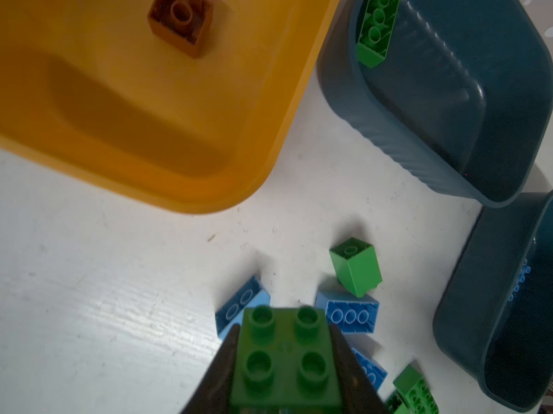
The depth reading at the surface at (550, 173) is 35.9 centimetres.
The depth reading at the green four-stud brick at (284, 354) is 7.4 centimetres.
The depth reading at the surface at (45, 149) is 11.5 centimetres.
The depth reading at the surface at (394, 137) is 19.4 centimetres.
